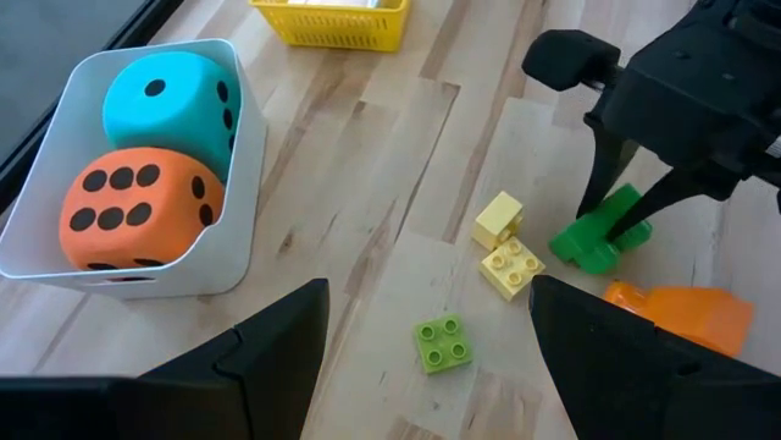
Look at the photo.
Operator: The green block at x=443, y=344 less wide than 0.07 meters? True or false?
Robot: true
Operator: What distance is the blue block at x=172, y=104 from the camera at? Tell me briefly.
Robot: About 0.284 meters.
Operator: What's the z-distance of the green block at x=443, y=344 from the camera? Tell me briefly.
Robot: Approximately 0.257 meters.
